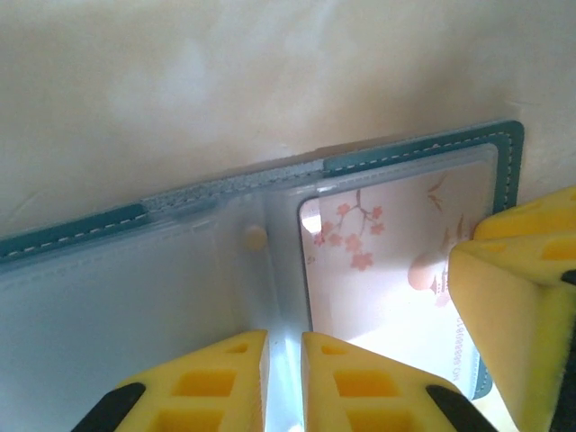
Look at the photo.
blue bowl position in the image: no blue bowl visible
small round stud (x, y): x=256, y=237
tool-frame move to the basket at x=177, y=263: not in frame
pale credit card pixel: x=387, y=243
